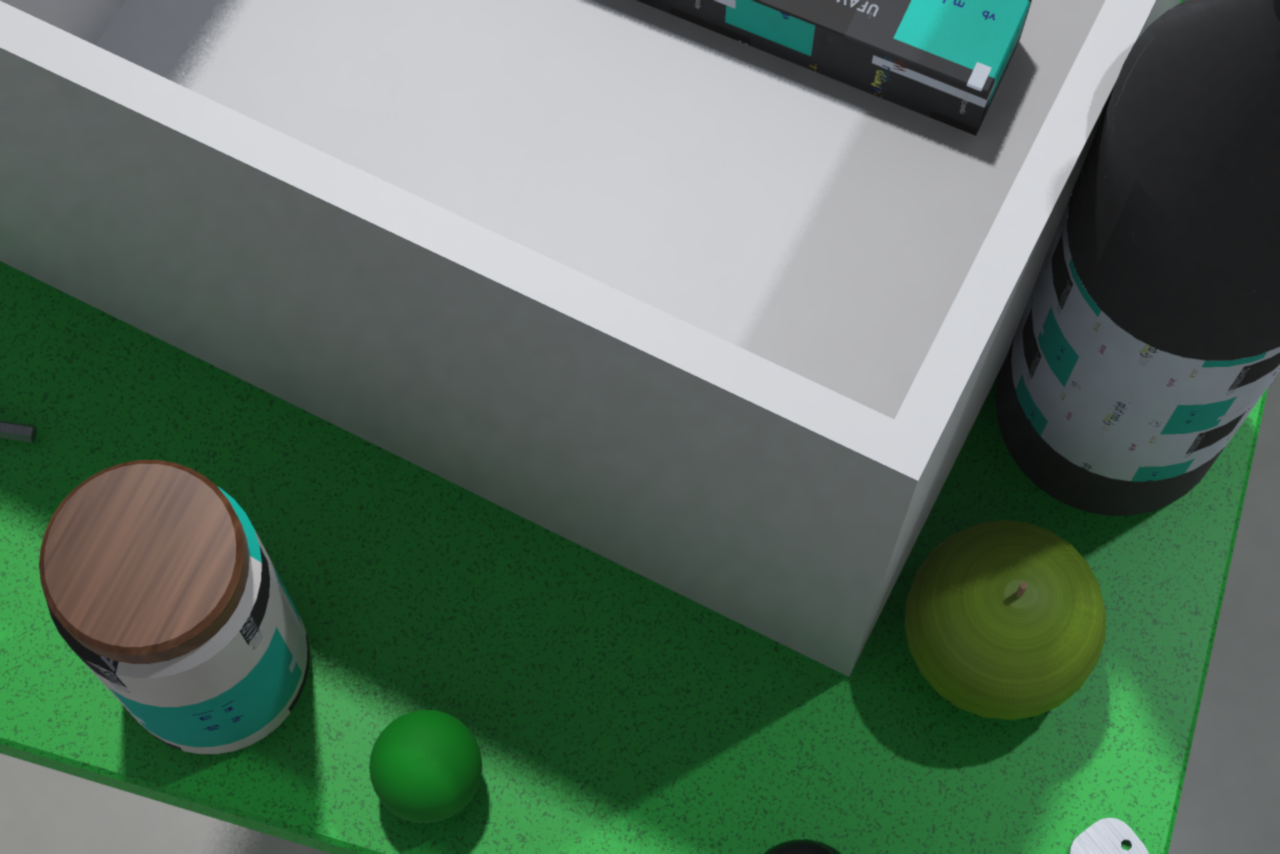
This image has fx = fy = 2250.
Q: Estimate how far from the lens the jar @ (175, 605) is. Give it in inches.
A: 27.4
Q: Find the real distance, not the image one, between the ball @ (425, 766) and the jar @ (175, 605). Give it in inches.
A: 4.9
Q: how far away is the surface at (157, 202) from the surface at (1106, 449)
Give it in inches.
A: 13.2
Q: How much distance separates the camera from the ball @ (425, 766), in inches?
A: 30.6
